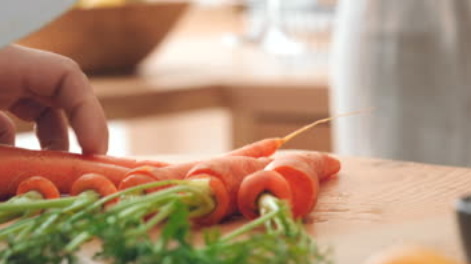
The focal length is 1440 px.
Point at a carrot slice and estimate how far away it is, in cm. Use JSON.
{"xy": [259, 190], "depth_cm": 86.4}
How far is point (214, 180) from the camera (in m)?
0.873
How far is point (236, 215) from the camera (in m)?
0.902
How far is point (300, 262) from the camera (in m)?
0.740
